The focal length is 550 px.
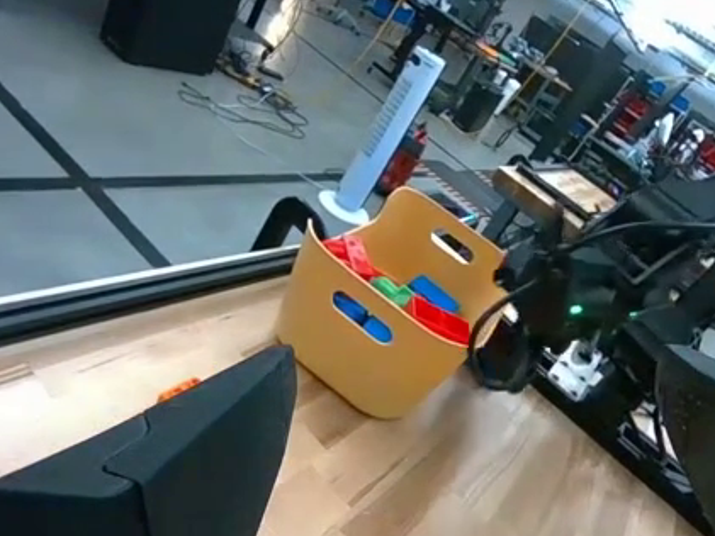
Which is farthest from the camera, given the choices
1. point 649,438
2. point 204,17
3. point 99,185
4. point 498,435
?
point 204,17

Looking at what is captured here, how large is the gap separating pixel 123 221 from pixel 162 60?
5.309 ft

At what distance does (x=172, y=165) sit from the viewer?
8.387 feet

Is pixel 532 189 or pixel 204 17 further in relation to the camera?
pixel 204 17

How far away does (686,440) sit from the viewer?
8.8cm

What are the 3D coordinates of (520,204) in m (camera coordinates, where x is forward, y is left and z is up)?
(1.714, -0.523, 0.204)

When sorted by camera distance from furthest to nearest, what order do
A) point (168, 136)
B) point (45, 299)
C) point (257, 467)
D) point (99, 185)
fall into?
point (168, 136)
point (99, 185)
point (45, 299)
point (257, 467)

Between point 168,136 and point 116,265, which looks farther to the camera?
point 168,136

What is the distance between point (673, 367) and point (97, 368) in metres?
0.40

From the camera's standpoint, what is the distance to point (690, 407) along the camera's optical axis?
87mm

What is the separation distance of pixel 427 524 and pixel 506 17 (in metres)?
5.22

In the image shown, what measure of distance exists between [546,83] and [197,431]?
538.6 cm

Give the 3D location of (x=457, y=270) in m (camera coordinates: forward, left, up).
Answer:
(0.673, -0.125, -0.003)

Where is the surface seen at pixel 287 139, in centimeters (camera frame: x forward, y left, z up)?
(348.7, 41.5, 78.8)

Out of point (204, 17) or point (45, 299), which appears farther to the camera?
point (204, 17)

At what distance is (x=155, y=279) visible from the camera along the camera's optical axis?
1.606ft

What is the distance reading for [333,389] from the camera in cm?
49.8

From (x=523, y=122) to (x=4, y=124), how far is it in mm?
4187

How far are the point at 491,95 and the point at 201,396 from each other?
5.38 metres

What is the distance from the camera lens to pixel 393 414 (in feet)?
1.62

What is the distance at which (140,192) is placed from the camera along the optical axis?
2.26 m

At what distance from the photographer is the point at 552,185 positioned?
6.130 feet

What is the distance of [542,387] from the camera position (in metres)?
0.68
